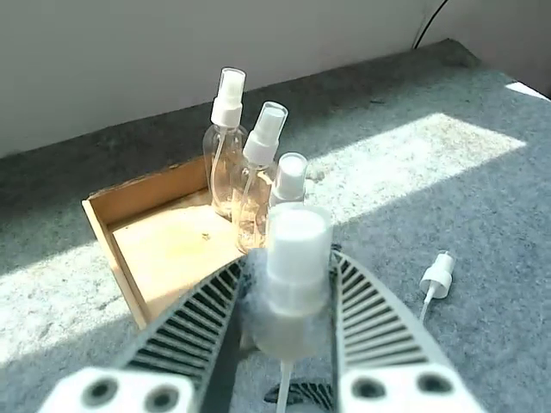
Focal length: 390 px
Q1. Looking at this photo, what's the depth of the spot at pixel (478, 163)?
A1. 45.5 centimeters from the camera.

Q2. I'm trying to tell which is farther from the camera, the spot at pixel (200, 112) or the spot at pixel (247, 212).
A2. The more distant is the spot at pixel (200, 112).

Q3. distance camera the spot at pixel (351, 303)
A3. That's 10.4 centimeters.

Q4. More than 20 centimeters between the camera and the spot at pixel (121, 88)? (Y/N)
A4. Y

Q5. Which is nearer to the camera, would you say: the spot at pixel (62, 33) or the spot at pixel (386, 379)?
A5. The spot at pixel (386, 379) is nearer.

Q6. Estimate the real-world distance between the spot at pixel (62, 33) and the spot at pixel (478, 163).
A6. Close to 45.8 centimeters.

